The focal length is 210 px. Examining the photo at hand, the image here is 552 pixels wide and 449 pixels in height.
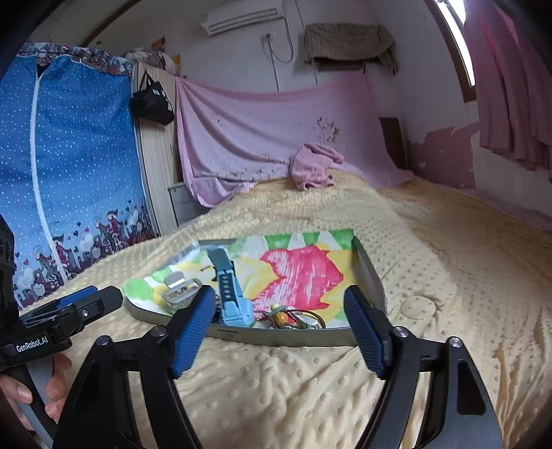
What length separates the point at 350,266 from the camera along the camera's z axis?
344 millimetres

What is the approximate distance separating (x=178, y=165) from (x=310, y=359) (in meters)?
1.762

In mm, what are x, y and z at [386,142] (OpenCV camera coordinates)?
(893, -740, 1466)

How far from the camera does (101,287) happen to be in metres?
0.304

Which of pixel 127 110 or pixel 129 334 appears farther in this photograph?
pixel 127 110

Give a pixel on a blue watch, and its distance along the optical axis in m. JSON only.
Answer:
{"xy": [231, 301], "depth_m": 0.226}

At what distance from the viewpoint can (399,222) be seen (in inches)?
20.85

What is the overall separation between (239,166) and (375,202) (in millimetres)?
1019

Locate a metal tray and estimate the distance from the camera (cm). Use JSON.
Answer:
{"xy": [293, 337], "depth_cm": 19.2}

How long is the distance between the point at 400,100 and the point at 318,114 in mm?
753

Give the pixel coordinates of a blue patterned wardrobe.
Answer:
(69, 173)

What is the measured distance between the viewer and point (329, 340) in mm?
188

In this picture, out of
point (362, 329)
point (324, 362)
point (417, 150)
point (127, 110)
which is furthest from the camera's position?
point (417, 150)

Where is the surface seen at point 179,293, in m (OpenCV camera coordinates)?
(-0.137, 0.084, 0.265)

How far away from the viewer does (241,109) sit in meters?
1.548

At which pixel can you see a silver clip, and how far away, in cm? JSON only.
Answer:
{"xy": [181, 290], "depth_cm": 27.1}

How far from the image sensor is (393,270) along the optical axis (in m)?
0.305

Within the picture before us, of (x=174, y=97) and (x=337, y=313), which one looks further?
(x=174, y=97)

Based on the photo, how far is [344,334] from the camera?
0.597 feet

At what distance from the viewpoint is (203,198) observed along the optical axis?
1402 millimetres

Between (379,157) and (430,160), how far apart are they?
43.6cm
